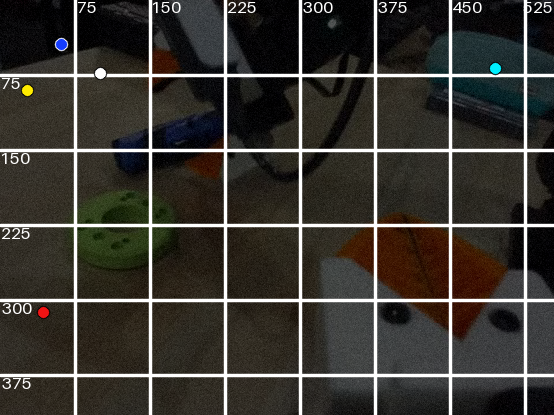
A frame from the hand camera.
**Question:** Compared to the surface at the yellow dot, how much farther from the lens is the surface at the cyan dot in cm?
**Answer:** 14.3 cm

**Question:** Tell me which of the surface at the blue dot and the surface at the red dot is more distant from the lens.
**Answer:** The surface at the blue dot

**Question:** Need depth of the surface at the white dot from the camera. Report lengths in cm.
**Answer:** 65.6 cm

